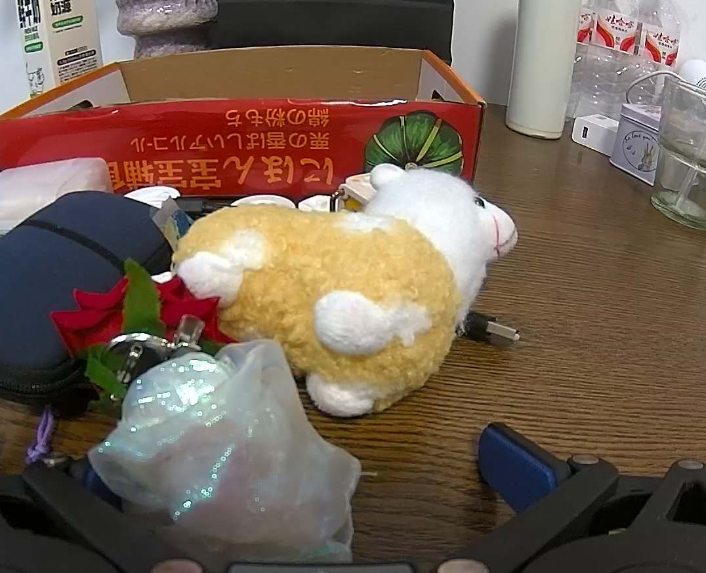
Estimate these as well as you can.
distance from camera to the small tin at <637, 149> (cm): 39
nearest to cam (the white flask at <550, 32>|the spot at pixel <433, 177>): spot at pixel <433, 177>
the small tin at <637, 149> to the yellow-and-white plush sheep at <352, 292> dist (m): 0.39
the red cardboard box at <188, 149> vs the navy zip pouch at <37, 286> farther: red cardboard box
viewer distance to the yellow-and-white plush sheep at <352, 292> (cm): 13
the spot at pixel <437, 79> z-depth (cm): 37
